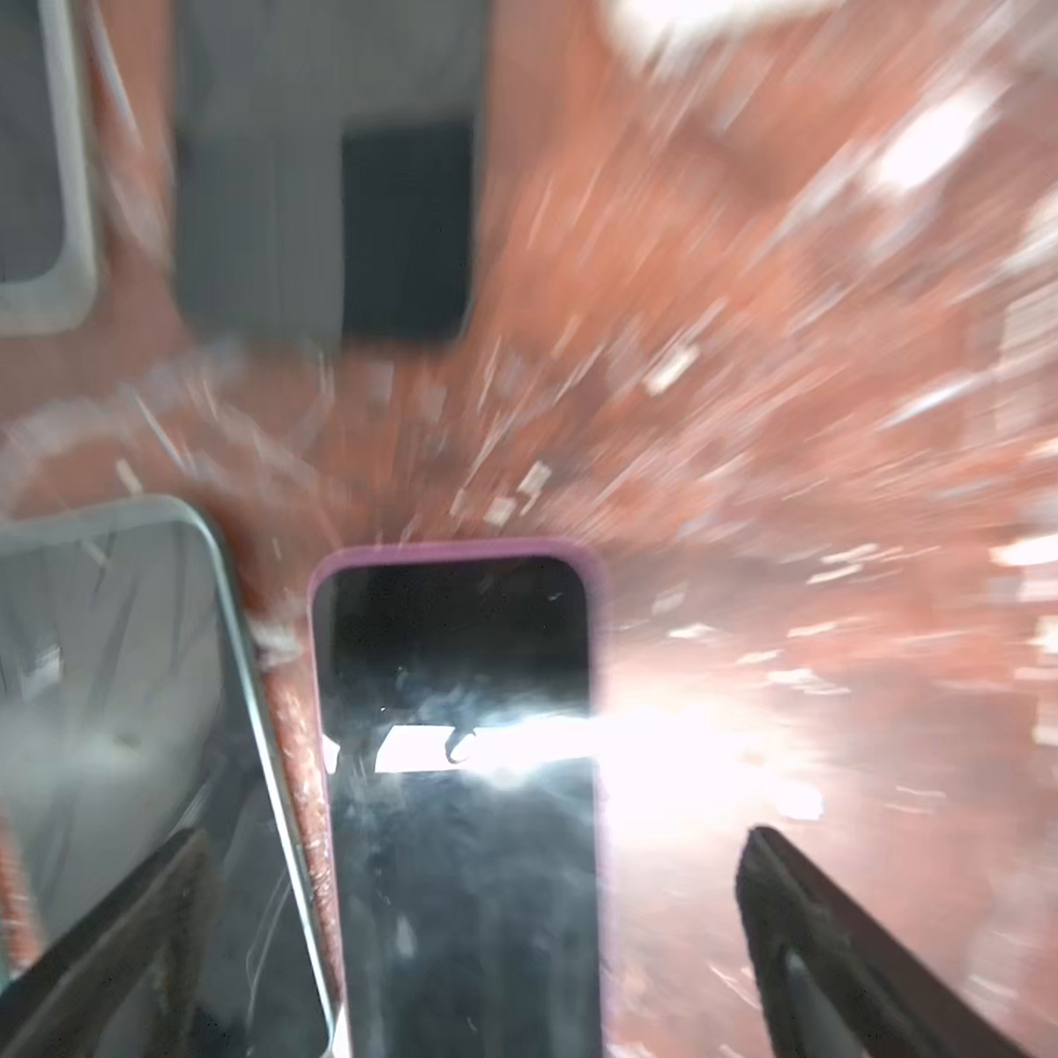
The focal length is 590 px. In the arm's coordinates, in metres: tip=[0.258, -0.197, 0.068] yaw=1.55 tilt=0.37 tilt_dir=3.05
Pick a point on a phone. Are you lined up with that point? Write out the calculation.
Phone: at (453, 633)
Spot straight below the gripper: (469, 702)
Gap right in the image: about -0.004 m
Gap up in the image: about 0.018 m
Image right, in the arm's axes = (cos(yaw), sin(yaw)) = (cos(1.55), sin(1.55)) = (0.021, 1.000)
Image up, in the arm's axes = (-sin(yaw), cos(yaw)) = (-1.000, 0.021)
Move = gap right * image right + gap up * image up = -0.004 * (0.021, 1.000) + 0.018 * (-1.000, 0.021) = (-0.018, -0.004) m
New position = tip + move = (0.258, -0.197) + (-0.018, -0.004) = (0.240, -0.201) m
Length of the move = sqrt((-0.018)^2 + (-0.004)^2) = 0.018 m
Lined up (within 0.02 m)? 0.018 < 0.02, so yes
